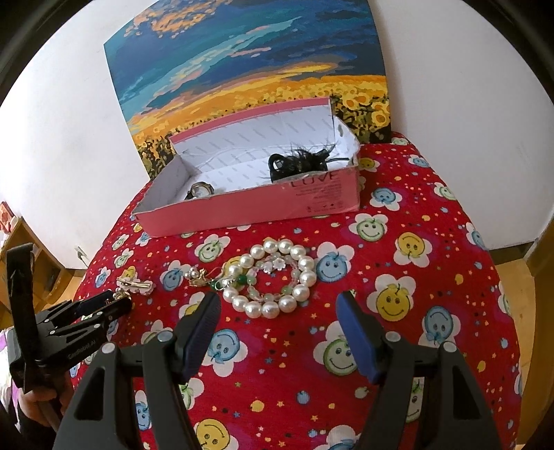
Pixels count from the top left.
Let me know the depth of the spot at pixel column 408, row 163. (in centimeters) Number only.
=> 24.4
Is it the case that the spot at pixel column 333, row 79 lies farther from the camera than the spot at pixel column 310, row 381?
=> yes
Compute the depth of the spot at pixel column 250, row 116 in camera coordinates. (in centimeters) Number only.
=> 28.4
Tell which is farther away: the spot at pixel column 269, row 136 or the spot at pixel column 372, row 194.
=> spot at pixel column 269, row 136
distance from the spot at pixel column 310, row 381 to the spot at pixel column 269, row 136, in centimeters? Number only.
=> 32.7
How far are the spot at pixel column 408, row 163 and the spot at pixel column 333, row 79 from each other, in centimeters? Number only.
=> 17.0
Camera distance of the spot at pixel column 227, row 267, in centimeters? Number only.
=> 20.1
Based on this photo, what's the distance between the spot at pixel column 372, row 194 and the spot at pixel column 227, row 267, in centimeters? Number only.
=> 17.4
